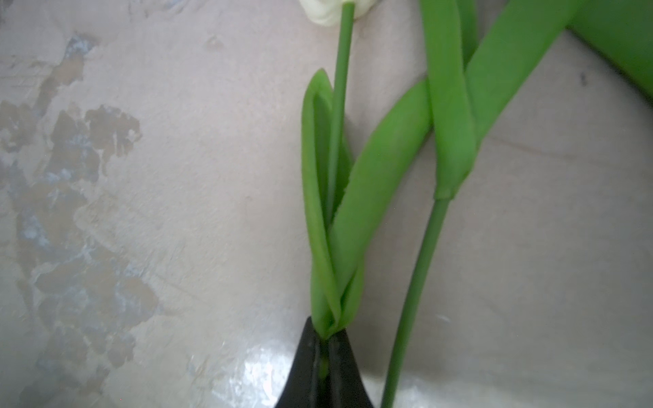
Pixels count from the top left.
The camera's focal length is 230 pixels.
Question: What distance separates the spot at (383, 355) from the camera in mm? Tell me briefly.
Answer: The depth is 96 millimetres.

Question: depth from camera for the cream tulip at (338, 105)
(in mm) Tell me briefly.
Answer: Around 87 millimetres.

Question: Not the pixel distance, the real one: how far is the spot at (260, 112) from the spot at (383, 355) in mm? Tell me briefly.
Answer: Roughly 114 millimetres.

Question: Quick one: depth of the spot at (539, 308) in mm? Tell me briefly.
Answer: Its depth is about 86 millimetres.

